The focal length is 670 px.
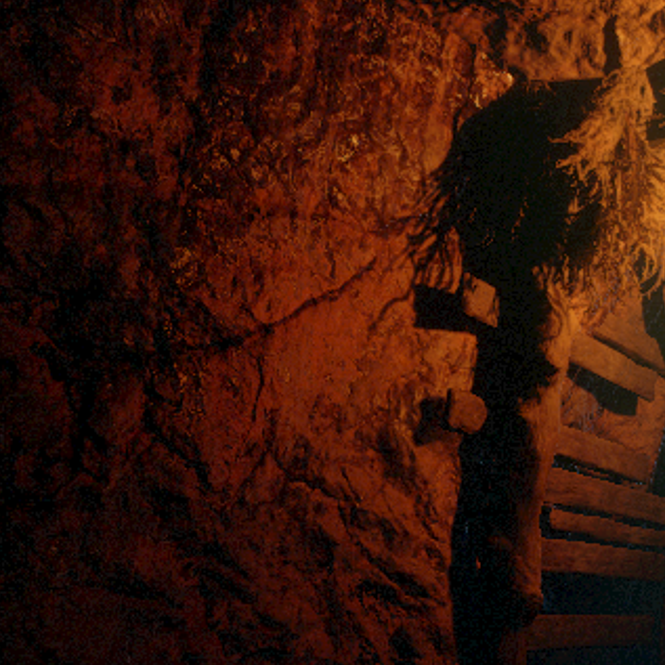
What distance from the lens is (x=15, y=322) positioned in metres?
2.67

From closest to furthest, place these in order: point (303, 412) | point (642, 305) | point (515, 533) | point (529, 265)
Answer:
1. point (303, 412)
2. point (515, 533)
3. point (529, 265)
4. point (642, 305)

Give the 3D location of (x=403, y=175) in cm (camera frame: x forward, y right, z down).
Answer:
(421, 43, -93)

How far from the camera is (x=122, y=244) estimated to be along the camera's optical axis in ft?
9.82

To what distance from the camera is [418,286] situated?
14.0ft

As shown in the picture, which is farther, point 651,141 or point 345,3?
point 651,141

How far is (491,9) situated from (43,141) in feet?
8.67

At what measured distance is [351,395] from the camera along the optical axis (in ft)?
12.7

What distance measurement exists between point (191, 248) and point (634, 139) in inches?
106

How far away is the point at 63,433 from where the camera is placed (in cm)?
275

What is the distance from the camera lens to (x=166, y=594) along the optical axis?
10.3ft

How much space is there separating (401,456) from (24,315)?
2.23m

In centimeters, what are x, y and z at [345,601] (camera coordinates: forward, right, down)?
(380, 7, 159)

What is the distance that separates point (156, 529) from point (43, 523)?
21.7 inches

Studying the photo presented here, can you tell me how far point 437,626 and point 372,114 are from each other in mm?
3022

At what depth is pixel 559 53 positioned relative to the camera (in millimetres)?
4230

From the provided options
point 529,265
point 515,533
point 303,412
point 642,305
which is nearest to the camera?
point 303,412

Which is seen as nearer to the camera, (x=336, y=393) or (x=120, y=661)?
(x=120, y=661)

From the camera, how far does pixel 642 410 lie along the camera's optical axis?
6.01 meters

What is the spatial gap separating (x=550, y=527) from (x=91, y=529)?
3222 millimetres

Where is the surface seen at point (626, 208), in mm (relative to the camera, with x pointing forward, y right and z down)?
(3857, 1630, -666)

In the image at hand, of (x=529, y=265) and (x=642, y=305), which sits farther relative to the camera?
(x=642, y=305)

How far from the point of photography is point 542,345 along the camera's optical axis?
412 centimetres
